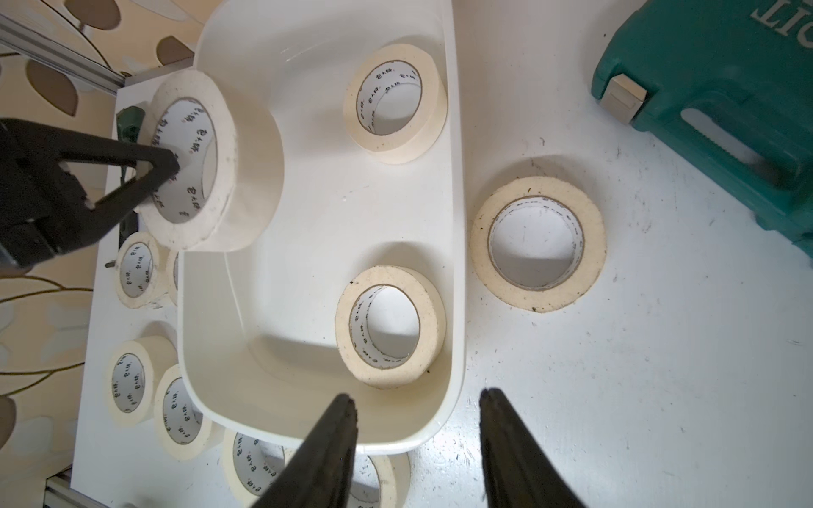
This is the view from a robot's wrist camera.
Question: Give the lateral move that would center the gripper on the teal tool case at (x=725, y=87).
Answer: 9.2 inches right

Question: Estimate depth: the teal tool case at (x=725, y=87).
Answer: 8.4 inches

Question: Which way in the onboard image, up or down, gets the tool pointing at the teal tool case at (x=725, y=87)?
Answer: up

